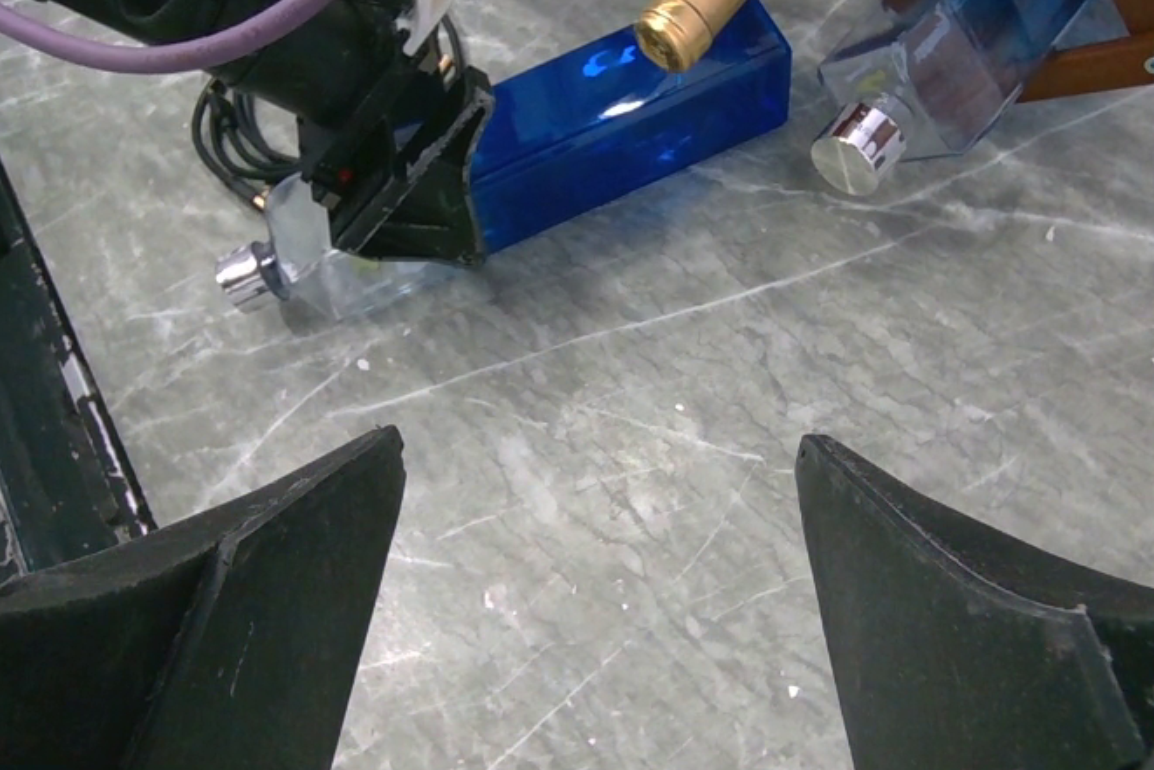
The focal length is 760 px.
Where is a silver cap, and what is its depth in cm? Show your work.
Position in the image: (859, 149)
Edges: (830, 182), (889, 116)
Apparent size = sqrt((889 - 830)^2 + (182 - 116)^2) = 89 px
True size ≈ 3.7 cm
Distance = focal length * true size / apparent size = 760 * 3.7 / 89 = 31.6 cm
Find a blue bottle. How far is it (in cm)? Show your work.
Position in the image: (603, 123)
Edges: (592, 41), (653, 180)
Apparent size = sqrt((653 - 592)^2 + (180 - 41)^2) = 152 px
True size ≈ 7.7 cm
Distance = focal length * true size / apparent size = 760 * 7.7 / 152 = 38.5 cm
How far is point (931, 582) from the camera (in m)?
0.084
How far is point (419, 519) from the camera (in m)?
0.369
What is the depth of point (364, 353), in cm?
40.9
